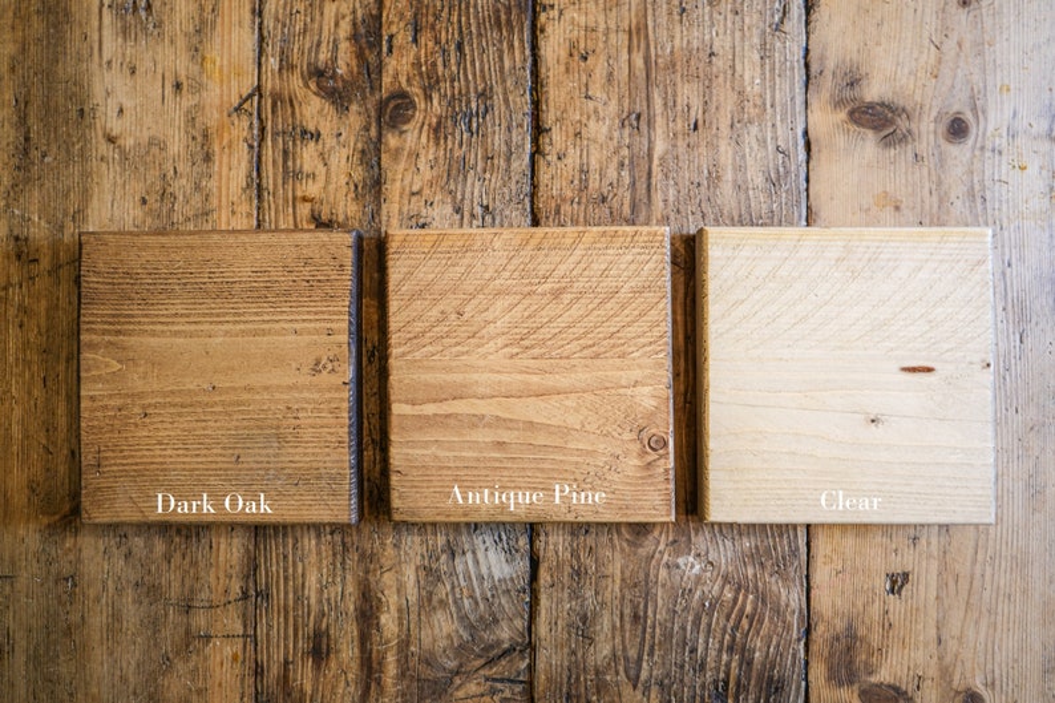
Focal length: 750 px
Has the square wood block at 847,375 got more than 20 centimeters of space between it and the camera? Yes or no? yes
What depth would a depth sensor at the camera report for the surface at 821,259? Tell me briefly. 38.1 centimeters or so.
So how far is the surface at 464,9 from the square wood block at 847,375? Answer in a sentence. That's roughly 27.9 centimeters.
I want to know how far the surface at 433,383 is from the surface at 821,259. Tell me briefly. Approximately 20.6 centimeters.
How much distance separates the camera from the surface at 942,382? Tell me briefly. Estimated at 38.1 centimeters.
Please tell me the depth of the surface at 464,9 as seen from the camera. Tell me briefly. Estimated at 40.7 centimeters.
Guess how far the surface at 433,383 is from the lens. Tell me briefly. Depth: 38.2 centimeters.
